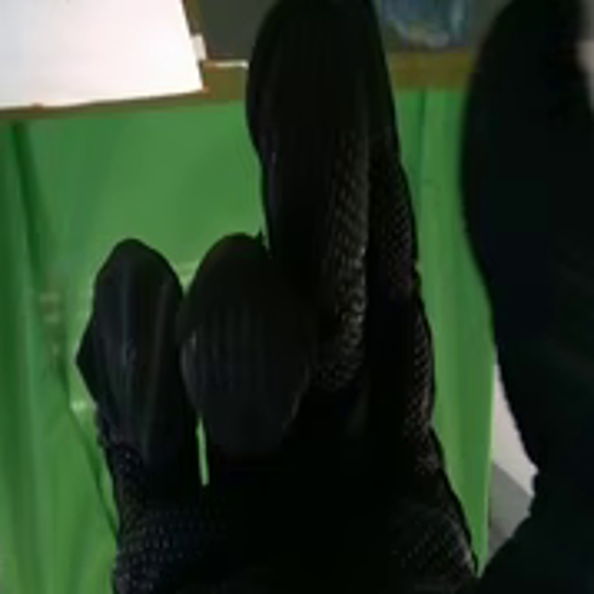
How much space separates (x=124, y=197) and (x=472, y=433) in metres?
1.427

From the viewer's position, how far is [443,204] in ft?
4.671

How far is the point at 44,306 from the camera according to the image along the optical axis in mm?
1205

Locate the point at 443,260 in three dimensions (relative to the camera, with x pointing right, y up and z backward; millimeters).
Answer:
(559, 80, -1453)

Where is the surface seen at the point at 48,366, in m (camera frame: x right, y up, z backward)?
(-0.830, -0.130, -1.218)

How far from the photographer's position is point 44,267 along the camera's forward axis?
3.940ft

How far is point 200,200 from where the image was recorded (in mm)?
1296

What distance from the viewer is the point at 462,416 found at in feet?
5.060

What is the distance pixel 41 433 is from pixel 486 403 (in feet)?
5.386

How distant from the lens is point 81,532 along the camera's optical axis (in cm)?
129.8

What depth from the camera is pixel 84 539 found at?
1.304m

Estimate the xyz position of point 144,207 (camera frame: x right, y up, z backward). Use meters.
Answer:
(-0.524, 0.173, -1.262)

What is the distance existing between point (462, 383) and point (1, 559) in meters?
1.703

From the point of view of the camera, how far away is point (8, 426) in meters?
1.199

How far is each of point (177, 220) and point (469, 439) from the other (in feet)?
4.093

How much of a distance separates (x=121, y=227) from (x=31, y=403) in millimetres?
437

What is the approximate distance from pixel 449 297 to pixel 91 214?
1315 millimetres

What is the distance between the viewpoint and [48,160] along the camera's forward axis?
118.4 centimetres
